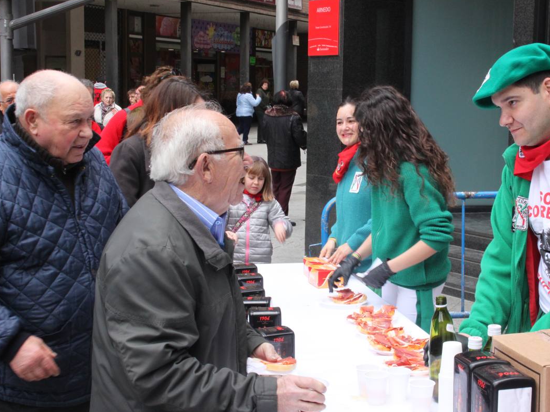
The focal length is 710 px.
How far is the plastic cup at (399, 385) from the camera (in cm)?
258.4
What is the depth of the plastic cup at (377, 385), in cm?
255.3
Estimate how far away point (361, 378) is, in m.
2.646
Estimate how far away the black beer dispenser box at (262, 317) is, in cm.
321.1
